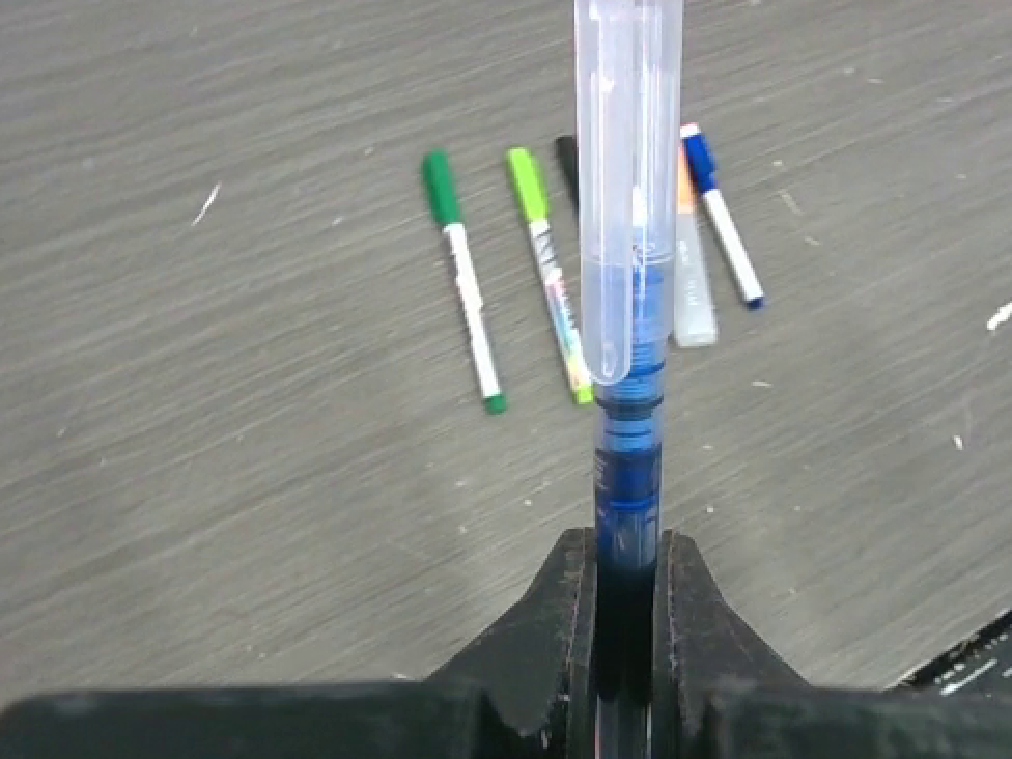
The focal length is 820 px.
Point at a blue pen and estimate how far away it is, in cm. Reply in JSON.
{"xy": [697, 148], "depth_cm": 45.0}
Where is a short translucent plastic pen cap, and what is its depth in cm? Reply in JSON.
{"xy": [627, 30], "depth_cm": 8.7}
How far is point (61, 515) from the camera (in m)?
0.352
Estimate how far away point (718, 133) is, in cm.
47.0
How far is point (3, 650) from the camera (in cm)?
33.8
